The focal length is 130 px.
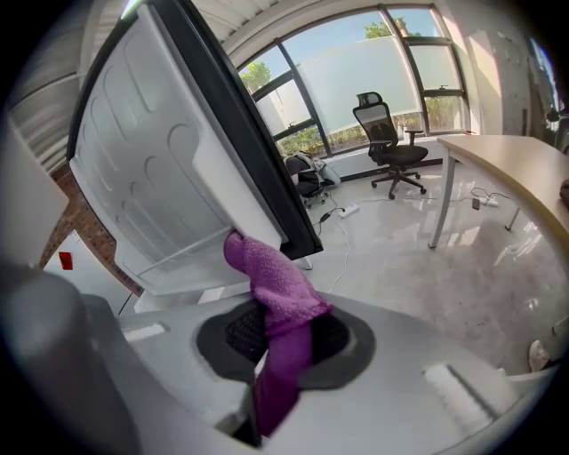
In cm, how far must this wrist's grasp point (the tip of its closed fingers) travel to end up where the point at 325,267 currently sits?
103.2

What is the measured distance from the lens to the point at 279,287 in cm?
8.2

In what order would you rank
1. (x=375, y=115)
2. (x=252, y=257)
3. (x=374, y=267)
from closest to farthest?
(x=252, y=257) → (x=374, y=267) → (x=375, y=115)

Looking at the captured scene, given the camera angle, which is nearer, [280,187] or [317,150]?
[280,187]

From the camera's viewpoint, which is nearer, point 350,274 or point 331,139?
point 350,274

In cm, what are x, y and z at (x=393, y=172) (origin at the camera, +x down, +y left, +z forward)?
(-71.9, -144.6, 146.5)

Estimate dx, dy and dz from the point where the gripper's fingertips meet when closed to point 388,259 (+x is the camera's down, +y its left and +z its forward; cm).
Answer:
(21.0, -77.8, 75.5)

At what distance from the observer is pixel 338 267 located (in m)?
1.00

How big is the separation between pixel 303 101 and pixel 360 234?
6.564 feet

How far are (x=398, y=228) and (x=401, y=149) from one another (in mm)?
1020

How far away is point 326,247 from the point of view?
120.0cm

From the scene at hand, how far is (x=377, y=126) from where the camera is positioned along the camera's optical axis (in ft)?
3.78

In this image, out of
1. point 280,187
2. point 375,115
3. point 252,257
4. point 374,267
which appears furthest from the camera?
point 375,115

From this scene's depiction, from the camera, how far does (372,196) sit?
1.46 m

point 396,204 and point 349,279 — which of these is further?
point 396,204

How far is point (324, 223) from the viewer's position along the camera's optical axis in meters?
1.45

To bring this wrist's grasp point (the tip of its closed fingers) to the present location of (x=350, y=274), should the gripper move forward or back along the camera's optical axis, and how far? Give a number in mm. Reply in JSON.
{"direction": "forward", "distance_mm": 817}

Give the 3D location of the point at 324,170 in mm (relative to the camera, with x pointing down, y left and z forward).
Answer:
(-828, -550, 1867)

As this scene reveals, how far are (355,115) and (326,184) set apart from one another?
1.03 meters

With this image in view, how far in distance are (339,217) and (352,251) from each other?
0.50 m

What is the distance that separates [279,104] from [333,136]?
99.5 centimetres

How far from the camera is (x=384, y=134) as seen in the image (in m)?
1.18

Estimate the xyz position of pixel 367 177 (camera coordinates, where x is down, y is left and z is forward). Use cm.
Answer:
(-73.9, -122.9, 179.5)

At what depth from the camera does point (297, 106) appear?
5.284 ft

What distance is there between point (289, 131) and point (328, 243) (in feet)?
6.09

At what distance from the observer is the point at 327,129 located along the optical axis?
177.9 cm

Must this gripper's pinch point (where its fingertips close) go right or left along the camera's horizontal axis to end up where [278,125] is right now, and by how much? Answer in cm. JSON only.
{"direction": "left", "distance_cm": 13.1}
